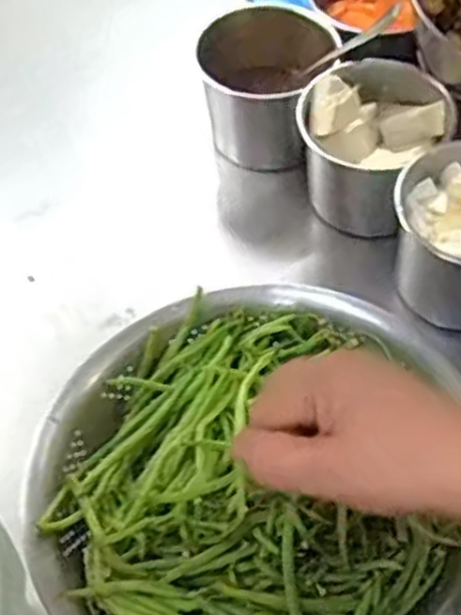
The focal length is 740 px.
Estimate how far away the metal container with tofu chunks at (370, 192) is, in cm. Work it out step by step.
Edge pixels: (376, 58), (376, 238)
Actual size ~ 14.4 cm
Size in pixels = 238 - 58 = 180 px
Depth = focal length * actual size / size in pixels = 740 * 14.4 / 180 = 59.2 cm
